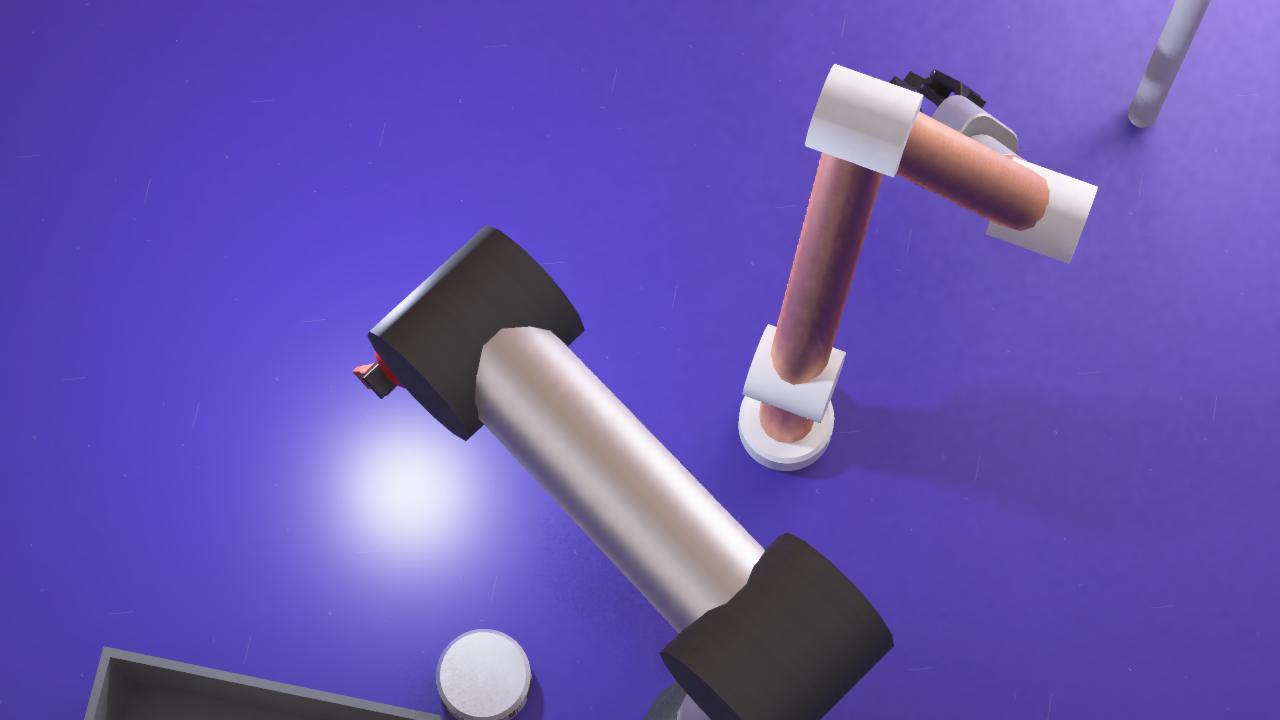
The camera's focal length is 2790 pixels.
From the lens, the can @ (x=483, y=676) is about 2.5 meters away.
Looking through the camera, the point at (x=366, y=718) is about 2.5 meters away.
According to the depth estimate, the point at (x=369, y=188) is 2.7 meters from the camera.
